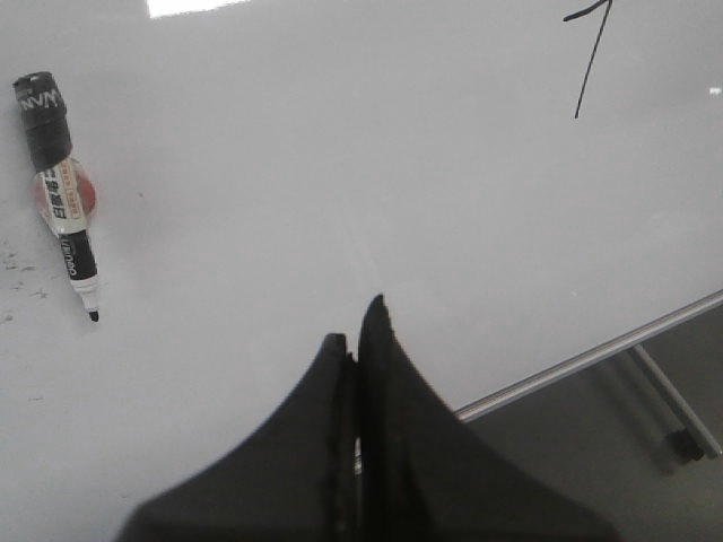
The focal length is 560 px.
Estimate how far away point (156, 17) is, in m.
0.297
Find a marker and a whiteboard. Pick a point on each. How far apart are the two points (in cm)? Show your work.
Marker: pixel (63, 189), depth ≈ 28.7 cm
Whiteboard: pixel (295, 160), depth ≈ 35.2 cm
Offset across the image ≈ 11.3 cm
Depth offset = 35.2 − 28.7 = 6.5 cm
Total distance = √(offset across the image² + depth offset²) = √(11.3² + 6.5²) = 13.0 cm
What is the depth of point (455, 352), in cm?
43.3
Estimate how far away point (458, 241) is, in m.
0.407
